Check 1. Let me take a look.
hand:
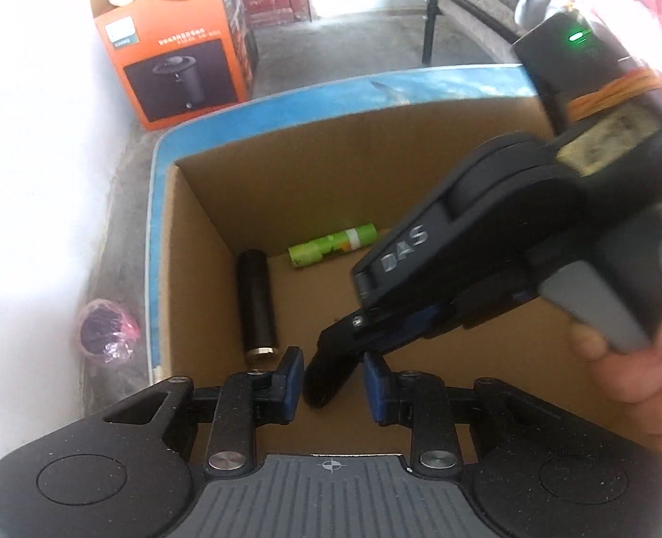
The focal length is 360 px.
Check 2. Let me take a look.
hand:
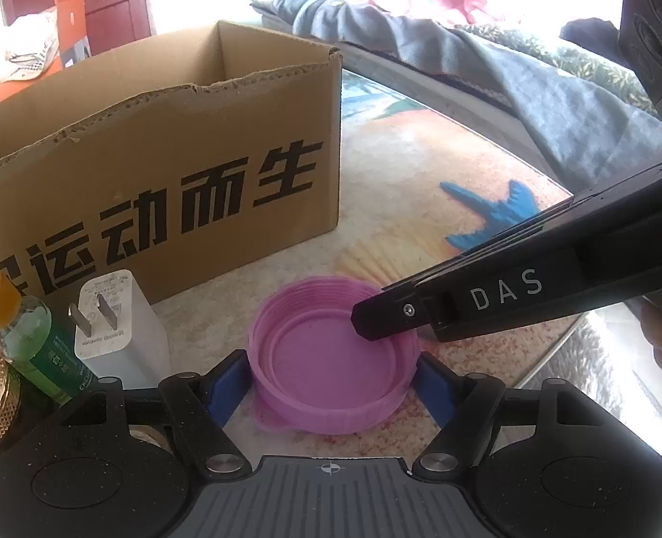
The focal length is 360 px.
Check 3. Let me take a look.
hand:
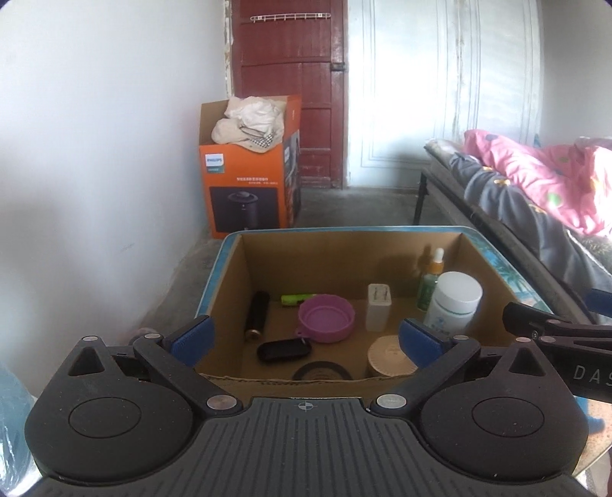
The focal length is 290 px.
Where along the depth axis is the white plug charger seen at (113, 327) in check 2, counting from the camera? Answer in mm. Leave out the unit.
117
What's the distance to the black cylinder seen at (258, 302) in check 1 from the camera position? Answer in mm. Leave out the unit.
228
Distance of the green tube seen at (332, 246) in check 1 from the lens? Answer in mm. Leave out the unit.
249
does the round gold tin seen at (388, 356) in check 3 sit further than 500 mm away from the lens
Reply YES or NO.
NO
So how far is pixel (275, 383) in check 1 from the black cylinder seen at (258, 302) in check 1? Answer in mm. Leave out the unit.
130
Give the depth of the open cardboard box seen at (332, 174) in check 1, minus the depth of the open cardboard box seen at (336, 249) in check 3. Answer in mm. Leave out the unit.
-159
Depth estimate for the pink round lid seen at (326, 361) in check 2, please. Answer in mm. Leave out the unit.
149
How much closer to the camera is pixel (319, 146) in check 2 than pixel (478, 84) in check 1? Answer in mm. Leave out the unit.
206
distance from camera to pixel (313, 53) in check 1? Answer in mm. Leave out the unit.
1309
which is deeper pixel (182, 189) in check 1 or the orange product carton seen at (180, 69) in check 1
orange product carton seen at (180, 69) in check 1
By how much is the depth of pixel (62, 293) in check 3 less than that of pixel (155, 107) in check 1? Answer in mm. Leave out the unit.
492
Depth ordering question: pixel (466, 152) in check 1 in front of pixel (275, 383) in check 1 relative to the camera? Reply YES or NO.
NO
